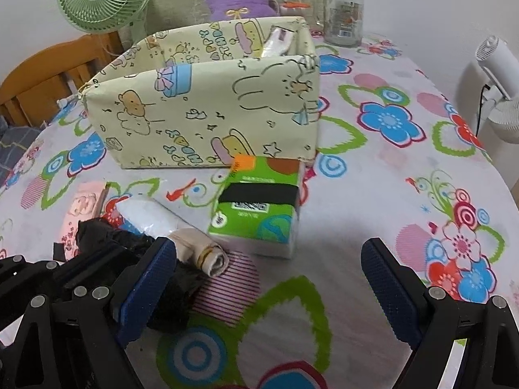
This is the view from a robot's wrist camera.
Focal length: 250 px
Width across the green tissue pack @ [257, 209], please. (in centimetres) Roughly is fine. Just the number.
5
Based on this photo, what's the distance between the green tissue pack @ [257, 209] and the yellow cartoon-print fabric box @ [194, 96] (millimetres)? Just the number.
87
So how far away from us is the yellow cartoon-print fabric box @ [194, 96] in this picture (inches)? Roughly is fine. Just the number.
6
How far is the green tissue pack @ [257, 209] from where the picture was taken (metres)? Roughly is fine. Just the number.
0.16
